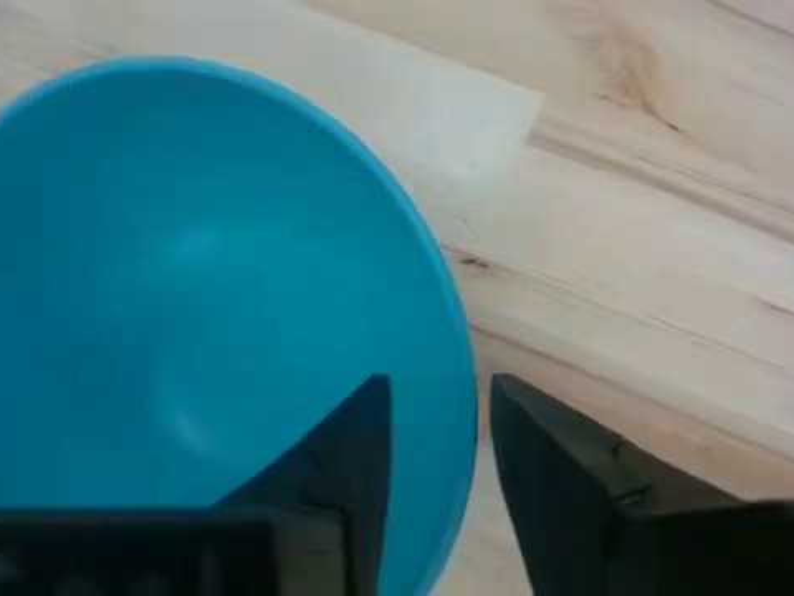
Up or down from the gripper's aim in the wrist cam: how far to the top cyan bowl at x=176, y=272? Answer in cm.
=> 0.5 cm up.
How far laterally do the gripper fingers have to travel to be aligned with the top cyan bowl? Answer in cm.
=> About 7.8 cm left, I think.
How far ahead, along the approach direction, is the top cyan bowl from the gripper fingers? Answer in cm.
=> Approx. 6.5 cm.
